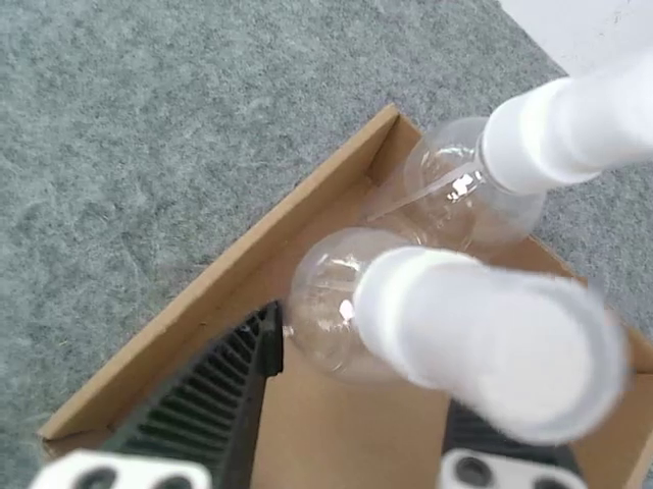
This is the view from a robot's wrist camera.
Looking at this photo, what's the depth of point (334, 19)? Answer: around 273 millimeters
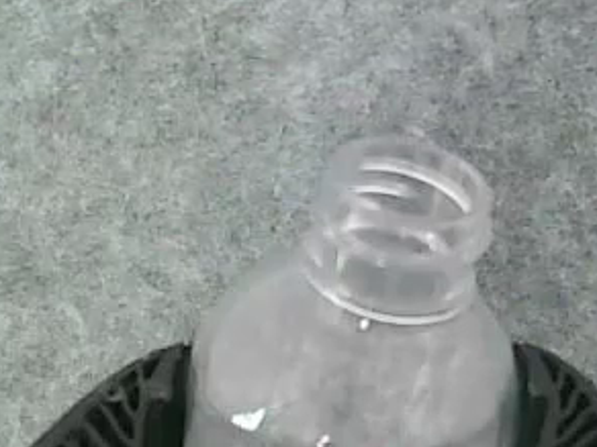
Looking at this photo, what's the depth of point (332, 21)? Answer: around 272 millimeters
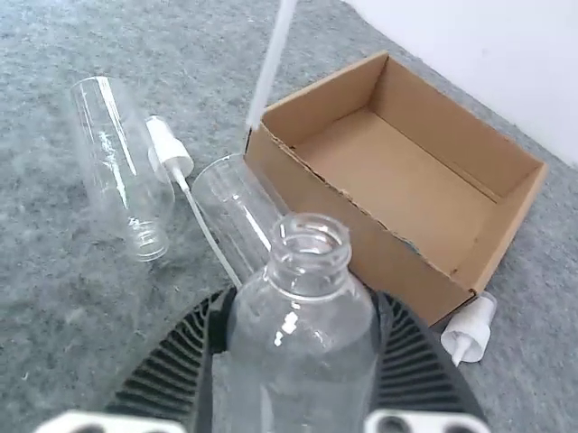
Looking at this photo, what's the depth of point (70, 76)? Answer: around 287 millimeters
